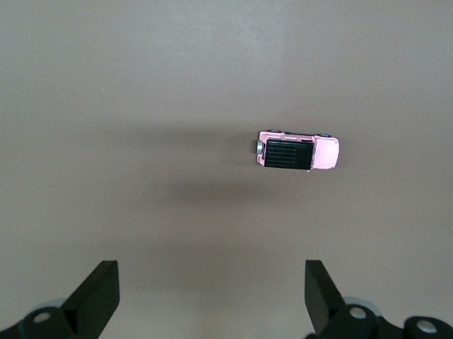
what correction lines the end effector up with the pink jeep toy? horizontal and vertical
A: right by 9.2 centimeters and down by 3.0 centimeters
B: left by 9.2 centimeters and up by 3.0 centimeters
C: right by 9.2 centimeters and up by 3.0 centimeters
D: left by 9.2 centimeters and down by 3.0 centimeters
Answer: C: right by 9.2 centimeters and up by 3.0 centimeters
